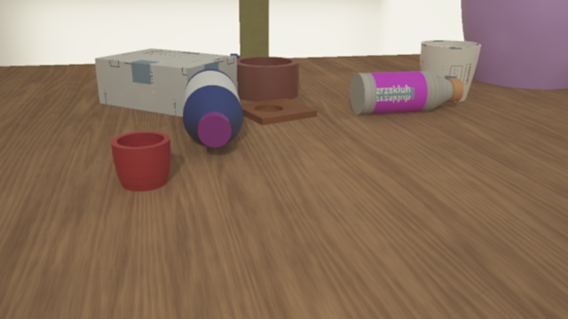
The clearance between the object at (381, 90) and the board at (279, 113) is 0.05 m.
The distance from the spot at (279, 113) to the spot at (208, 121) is 0.16 m.
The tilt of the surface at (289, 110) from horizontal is 2°.
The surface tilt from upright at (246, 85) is 0°.
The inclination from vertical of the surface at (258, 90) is 0°.
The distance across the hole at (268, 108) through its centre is 0.04 m.
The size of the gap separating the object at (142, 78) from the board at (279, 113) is 0.03 m.
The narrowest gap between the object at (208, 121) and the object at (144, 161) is 0.04 m.
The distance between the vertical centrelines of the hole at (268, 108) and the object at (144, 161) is 0.24 m.
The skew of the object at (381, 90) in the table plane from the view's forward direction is 77°.
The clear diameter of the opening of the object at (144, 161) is 0.04 m.
